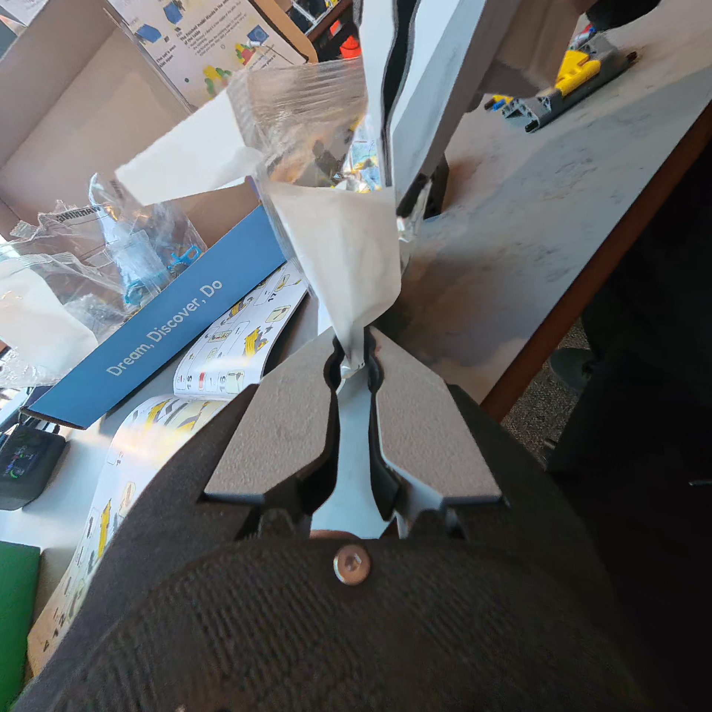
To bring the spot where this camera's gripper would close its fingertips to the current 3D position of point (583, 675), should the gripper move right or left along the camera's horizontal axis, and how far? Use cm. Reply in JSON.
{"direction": "right", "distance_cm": 3.0}

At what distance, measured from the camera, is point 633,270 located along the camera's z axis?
0.873 feet

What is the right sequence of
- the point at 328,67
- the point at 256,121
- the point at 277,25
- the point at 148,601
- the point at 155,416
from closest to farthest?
the point at 148,601
the point at 256,121
the point at 328,67
the point at 155,416
the point at 277,25

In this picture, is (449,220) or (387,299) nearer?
(387,299)

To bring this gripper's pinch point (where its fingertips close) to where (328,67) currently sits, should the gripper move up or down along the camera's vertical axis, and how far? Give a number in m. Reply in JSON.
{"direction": "up", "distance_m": 0.096}

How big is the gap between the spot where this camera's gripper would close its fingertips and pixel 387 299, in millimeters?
35

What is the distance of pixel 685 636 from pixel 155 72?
2.389 feet

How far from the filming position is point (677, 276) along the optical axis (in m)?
0.223

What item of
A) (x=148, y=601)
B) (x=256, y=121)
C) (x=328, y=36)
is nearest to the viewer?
(x=148, y=601)

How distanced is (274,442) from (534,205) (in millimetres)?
193

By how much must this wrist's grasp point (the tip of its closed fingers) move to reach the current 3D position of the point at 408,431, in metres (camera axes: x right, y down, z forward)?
(0.014, 0.035, -0.073)

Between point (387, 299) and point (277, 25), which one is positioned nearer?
point (387, 299)

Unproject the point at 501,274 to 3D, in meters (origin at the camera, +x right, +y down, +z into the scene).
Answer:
(0.078, -0.044, 0.161)

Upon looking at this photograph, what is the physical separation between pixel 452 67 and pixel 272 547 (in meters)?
0.126

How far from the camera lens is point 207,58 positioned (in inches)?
19.24

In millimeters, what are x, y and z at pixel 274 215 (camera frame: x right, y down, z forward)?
(-30, -52, 110)

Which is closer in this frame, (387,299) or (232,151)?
(232,151)

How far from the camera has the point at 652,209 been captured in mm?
158

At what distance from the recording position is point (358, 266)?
10.8 centimetres

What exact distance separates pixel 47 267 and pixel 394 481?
0.310 m

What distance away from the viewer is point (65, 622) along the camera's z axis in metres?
0.186

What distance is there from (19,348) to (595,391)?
0.531 metres

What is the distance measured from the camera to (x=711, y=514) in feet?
0.524

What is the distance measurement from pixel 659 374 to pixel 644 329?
41 mm

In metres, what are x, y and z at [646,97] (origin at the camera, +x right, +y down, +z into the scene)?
(0.168, -0.150, 0.173)

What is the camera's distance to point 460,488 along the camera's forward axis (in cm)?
6.5

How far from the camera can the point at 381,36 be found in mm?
100
